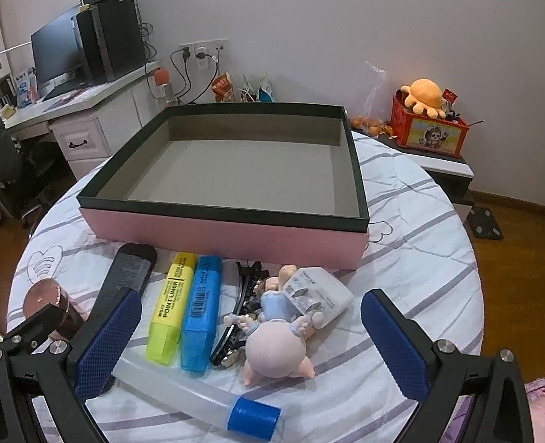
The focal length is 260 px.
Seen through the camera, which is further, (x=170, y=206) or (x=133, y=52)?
(x=133, y=52)

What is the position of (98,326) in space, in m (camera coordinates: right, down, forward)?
(-0.059, 0.037, 0.071)

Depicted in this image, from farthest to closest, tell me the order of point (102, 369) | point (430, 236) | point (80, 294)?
point (430, 236) → point (80, 294) → point (102, 369)

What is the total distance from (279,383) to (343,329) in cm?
6.2

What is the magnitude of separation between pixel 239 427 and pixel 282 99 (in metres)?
1.230

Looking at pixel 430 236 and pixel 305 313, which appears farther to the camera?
pixel 430 236

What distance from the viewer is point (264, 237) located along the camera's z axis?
0.207 metres

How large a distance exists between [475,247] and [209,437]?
146.4 cm

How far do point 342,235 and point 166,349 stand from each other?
0.155 m

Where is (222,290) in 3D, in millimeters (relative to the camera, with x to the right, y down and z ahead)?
(-41, 57, 210)

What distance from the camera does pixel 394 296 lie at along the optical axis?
7.79 inches

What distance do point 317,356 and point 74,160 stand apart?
3.873 feet

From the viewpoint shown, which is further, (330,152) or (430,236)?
(330,152)

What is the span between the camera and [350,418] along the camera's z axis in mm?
131

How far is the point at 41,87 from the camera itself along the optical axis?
1070mm

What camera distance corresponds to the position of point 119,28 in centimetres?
74.1

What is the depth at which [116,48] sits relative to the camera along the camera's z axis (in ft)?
2.522

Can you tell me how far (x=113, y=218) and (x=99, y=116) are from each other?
2.627 ft

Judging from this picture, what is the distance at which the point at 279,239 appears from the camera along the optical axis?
0.206 metres

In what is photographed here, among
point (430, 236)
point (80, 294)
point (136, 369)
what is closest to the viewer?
point (136, 369)

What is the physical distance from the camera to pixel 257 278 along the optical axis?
21.0 cm

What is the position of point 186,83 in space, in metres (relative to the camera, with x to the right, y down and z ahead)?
(-0.412, -0.683, 1.119)

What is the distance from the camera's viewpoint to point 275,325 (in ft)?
0.513
